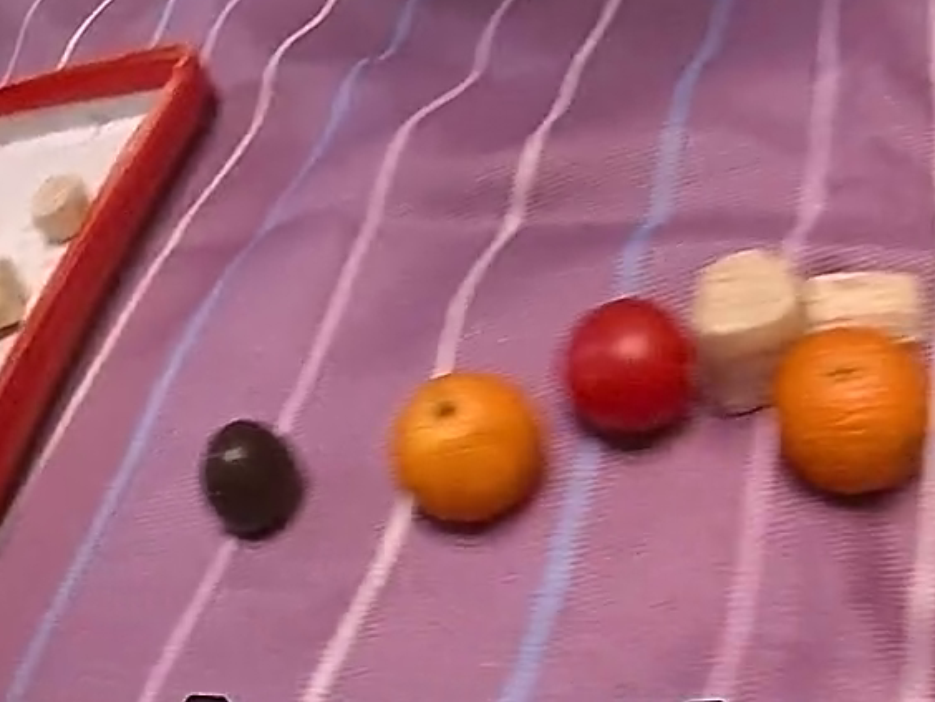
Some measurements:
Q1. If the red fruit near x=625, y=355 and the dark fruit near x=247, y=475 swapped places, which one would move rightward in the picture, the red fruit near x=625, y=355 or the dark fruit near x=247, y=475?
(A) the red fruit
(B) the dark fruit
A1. B

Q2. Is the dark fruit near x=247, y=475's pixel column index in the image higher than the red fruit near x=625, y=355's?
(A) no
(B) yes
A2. A

